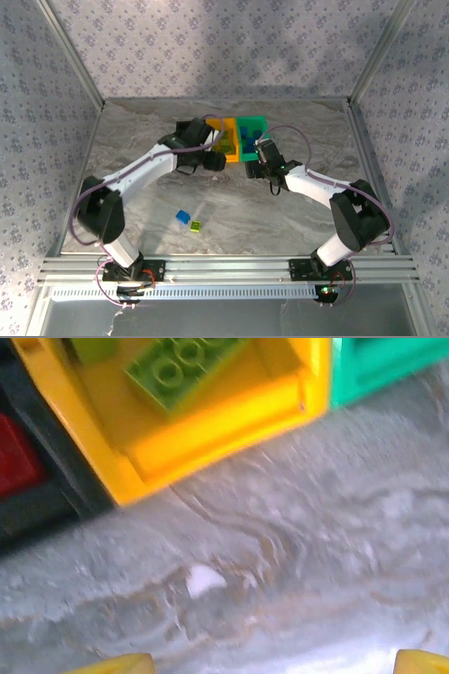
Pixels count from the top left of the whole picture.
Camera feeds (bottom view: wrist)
1. Estimate the distance from the fingertips to the yellow-green legos near (186, 352). Round it. Use a full sentence.
The separation between the fingertips and the yellow-green legos near (186, 352) measures 17cm.
2. fingers to the orange-yellow container near (214, 424) how far
Round it. Use a full sentence.
Right now, the orange-yellow container near (214, 424) is 13cm from the gripper tips.
